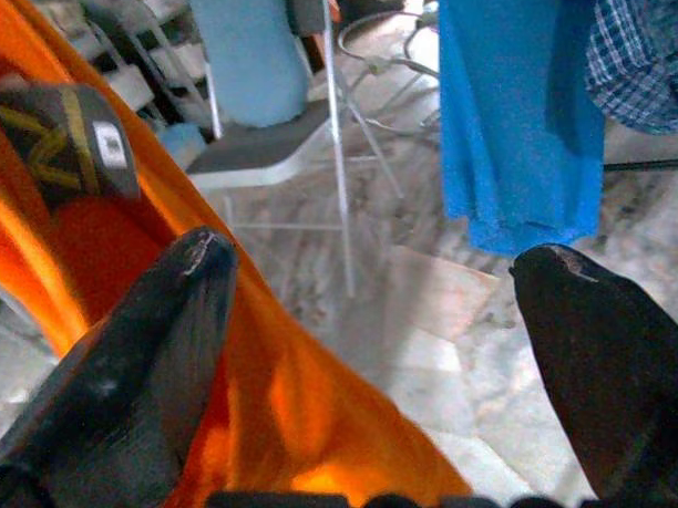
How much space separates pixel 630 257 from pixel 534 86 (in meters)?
0.47

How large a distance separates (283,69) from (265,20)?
0.358ft

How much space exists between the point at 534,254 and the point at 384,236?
1167mm

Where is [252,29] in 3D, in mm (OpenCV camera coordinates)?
(-198, -513, 1012)

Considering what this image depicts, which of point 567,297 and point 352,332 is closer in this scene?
point 567,297

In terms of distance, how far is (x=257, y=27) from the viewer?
3.285 ft

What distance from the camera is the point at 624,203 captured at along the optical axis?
3.335 feet

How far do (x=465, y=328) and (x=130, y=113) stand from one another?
0.90 m

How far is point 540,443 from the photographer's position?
2.498 ft

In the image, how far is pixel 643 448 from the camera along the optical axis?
2.52 inches

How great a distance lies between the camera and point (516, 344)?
89.1 cm

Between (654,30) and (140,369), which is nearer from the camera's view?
(140,369)

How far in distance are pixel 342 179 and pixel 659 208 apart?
0.70m

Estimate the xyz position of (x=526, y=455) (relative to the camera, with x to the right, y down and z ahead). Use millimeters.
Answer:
(317, 341, 757)

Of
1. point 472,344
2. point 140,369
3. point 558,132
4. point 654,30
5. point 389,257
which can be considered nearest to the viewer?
point 140,369

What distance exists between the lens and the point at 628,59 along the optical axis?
1.751ft

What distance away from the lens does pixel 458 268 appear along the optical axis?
3.534 ft

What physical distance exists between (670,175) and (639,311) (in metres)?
1.21

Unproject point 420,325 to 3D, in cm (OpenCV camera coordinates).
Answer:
(18.2, 16.1, 100.3)

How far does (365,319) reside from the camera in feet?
3.52

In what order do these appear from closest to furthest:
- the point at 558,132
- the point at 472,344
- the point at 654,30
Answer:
the point at 654,30 → the point at 558,132 → the point at 472,344

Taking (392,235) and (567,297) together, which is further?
(392,235)

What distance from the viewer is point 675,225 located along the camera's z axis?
0.93 meters
